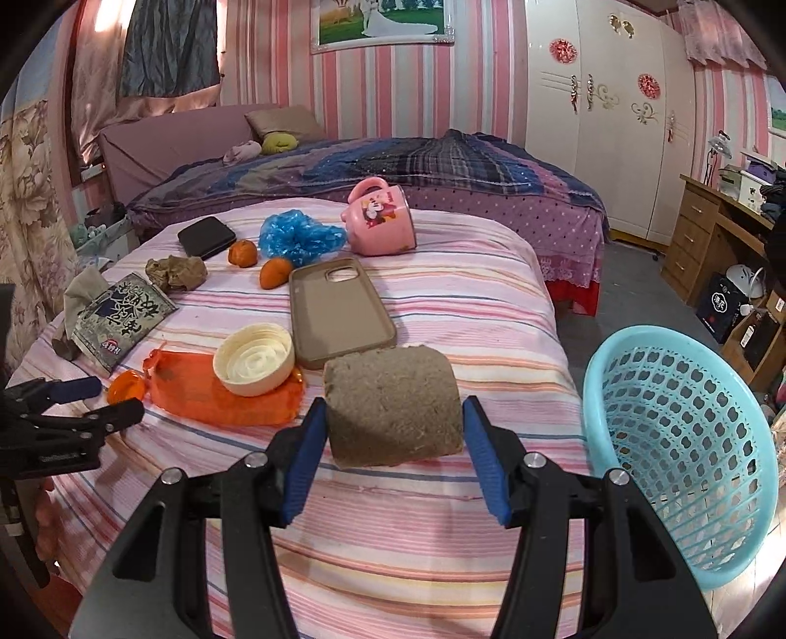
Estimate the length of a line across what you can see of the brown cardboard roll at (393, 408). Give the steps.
Physical span ≈ 5.1 cm
Endpoints: (386, 349), (400, 463)
Span in the image = √((400 − 386)² + (463 − 349)²) = 115 px
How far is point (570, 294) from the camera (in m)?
0.868
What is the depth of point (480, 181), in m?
0.780
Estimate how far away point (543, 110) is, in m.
1.532
